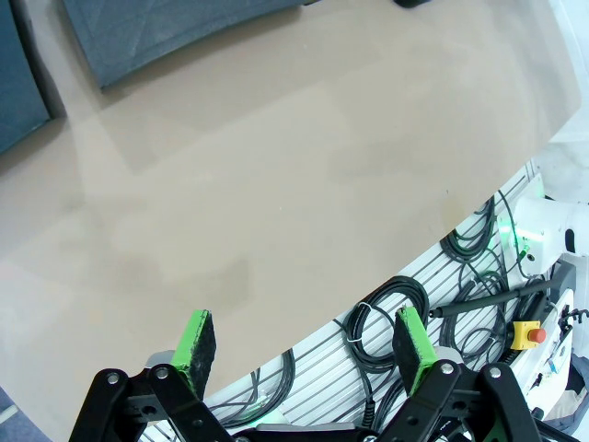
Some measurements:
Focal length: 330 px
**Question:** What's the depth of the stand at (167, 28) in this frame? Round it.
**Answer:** 21 centimeters

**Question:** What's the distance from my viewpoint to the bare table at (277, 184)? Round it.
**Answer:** 32 centimeters

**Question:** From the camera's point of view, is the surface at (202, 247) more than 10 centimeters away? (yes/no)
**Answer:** yes

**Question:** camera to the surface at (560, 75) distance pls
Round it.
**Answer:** 50 centimeters

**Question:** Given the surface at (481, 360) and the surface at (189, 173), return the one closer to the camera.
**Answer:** the surface at (189, 173)

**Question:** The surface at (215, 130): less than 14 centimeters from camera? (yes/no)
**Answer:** no

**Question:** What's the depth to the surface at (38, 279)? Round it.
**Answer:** 25 centimeters

